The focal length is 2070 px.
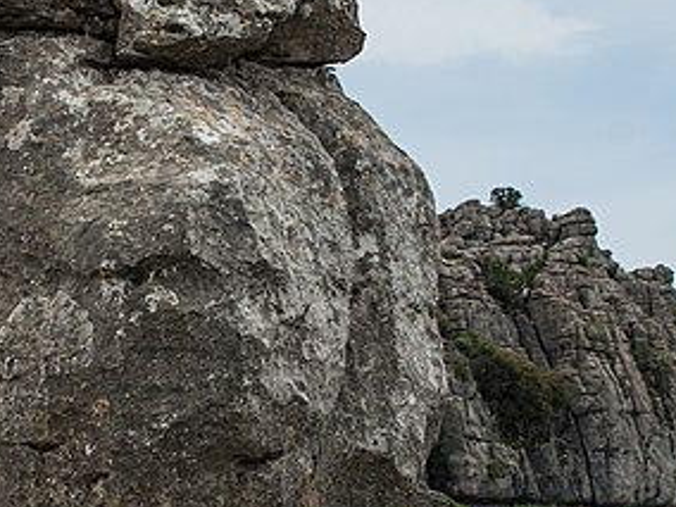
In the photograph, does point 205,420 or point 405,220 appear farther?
point 405,220

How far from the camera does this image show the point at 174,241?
25.7ft

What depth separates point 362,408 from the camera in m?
8.78

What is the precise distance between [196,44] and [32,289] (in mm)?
1319

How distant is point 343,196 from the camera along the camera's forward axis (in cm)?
903

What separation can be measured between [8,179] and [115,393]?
1.08m

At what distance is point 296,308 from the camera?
8147 mm

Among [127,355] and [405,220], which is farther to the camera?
[405,220]

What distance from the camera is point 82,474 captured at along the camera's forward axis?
25.7 ft

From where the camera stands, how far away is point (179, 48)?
339 inches

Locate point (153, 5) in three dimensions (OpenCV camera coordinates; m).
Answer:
(-0.77, -1.04, 8.59)

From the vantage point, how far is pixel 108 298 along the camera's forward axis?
7.84 meters

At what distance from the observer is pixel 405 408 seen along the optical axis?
9.01 m

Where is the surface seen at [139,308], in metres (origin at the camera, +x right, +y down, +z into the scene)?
(-0.75, 0.21, 7.80)

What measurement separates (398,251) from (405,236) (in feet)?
0.37

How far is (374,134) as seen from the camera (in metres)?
9.47

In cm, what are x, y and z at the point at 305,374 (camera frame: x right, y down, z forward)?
(-13, 48, 815)

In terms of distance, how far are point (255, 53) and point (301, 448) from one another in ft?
6.45

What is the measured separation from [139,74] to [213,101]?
0.33 metres

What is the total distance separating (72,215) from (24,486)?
1071mm
